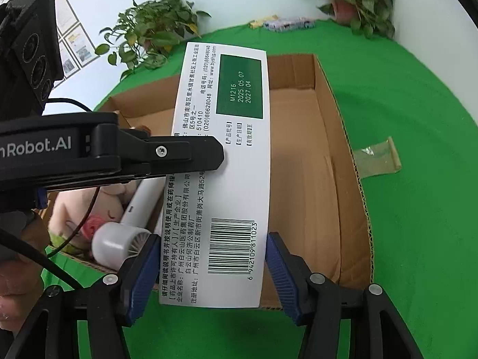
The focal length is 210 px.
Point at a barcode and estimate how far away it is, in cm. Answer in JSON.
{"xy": [231, 235], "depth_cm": 11.2}
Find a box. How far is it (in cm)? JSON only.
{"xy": [318, 212], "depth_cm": 20.6}
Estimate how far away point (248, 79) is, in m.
0.129
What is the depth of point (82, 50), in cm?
105.7
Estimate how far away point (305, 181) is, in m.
0.235
